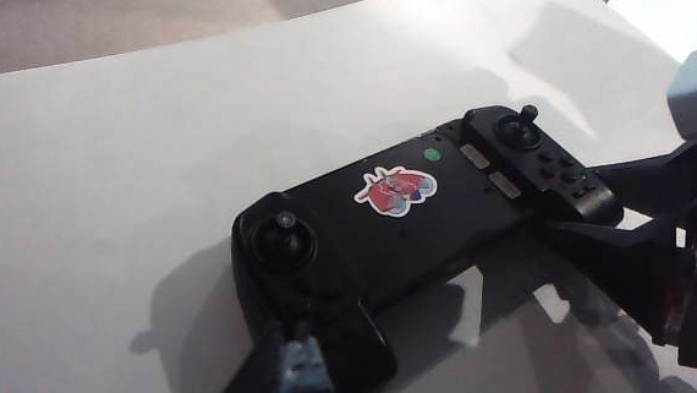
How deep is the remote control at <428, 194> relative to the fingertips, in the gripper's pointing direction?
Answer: Around 19.5 cm to go.
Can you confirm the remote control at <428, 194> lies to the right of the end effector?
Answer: yes
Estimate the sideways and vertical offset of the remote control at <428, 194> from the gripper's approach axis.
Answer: It's 5.9 cm right and 11.2 cm down in the gripper's frame.
